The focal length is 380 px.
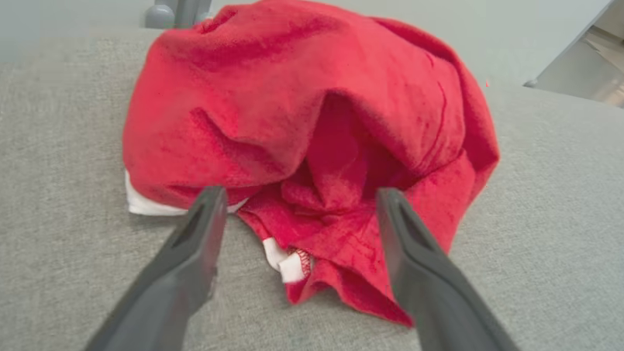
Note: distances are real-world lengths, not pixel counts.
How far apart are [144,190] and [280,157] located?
0.06 m

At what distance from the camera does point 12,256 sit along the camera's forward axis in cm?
15.7

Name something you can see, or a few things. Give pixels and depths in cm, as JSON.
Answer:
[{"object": "red garment", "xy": [296, 105], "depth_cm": 14.1}]

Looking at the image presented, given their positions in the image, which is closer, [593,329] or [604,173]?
[593,329]

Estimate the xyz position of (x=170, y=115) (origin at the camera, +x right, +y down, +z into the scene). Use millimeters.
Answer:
(-64, -27, 167)

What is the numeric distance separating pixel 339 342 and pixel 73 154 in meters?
0.16

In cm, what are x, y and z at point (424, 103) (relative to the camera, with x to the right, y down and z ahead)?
(4.8, -3.1, 16.5)

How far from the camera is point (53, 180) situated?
0.18 m

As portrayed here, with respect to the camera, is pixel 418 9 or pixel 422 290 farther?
pixel 418 9

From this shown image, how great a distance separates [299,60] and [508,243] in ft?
0.64

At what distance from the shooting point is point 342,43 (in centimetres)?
14.9

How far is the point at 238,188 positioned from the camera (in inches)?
6.53

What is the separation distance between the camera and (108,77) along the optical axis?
0.23m

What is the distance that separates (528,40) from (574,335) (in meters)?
0.85

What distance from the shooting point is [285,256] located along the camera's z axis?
0.590 ft

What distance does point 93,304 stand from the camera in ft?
0.49

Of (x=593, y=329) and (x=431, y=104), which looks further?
(x=593, y=329)

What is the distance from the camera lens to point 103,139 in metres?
0.20
